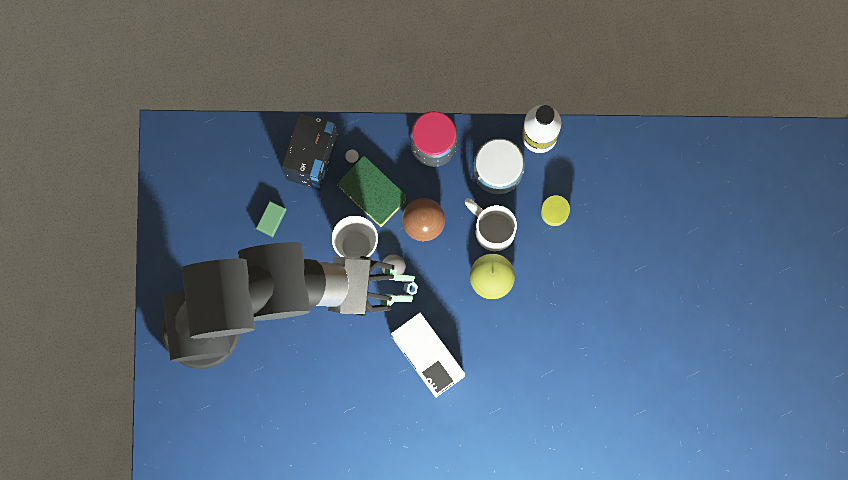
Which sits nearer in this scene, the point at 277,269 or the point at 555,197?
the point at 277,269

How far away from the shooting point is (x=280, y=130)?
5.04 metres

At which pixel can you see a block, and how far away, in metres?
(271,218), 5.005 metres

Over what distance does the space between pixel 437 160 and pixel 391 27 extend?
96.0 cm

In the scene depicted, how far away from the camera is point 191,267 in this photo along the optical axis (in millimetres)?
4483

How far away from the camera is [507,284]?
195.20 inches

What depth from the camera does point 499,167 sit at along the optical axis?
4942mm

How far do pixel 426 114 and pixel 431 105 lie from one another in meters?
0.94

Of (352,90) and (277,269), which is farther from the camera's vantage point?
(352,90)

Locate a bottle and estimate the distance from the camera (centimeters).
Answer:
(541, 128), 486.5 centimeters

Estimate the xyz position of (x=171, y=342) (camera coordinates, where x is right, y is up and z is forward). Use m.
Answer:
(-0.410, -0.166, 4.864)

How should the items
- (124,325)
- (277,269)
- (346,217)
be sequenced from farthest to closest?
(124,325) > (346,217) > (277,269)

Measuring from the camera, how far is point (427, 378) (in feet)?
16.14

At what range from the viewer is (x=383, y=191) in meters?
5.00

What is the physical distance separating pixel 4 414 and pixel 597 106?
1.30 metres

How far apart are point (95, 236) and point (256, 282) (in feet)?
4.46

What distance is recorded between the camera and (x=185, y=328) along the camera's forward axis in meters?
4.73

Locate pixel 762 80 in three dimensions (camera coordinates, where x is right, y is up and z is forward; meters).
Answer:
(0.662, 0.312, 5.860)

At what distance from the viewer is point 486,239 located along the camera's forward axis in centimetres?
502.1
